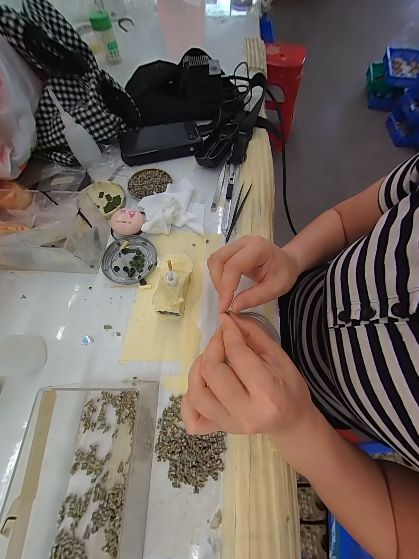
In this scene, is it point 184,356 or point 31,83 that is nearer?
point 184,356

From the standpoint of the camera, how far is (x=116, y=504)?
17.9 centimetres

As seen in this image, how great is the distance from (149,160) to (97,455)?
0.446 meters

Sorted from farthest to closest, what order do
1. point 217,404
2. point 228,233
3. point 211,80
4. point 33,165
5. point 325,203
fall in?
point 325,203
point 211,80
point 33,165
point 228,233
point 217,404

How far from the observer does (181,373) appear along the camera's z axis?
0.750ft

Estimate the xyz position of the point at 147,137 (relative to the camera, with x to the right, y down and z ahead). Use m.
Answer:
(-0.119, -0.271, 0.357)

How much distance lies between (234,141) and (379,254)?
1.044 feet

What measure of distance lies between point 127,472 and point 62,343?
16.3cm

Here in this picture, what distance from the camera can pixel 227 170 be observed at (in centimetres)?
35.4

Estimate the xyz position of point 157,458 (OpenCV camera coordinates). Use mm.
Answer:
(-54, 186, 194)

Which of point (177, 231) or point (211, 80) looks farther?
point (211, 80)

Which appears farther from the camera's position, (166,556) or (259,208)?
(259,208)

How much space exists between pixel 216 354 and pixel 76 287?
23.6cm

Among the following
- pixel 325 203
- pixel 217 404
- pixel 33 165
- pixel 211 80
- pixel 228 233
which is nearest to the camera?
pixel 217 404

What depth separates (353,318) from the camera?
0.678 feet

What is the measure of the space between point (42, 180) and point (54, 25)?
0.870ft

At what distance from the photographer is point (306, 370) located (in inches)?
12.04

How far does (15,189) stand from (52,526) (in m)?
0.440

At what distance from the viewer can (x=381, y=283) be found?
19.1 cm

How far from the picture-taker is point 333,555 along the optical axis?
0.348 metres

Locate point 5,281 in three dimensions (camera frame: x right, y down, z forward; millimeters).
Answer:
(-300, 3, 275)

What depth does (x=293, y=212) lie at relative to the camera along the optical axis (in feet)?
6.062

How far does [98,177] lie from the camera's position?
35.0 cm
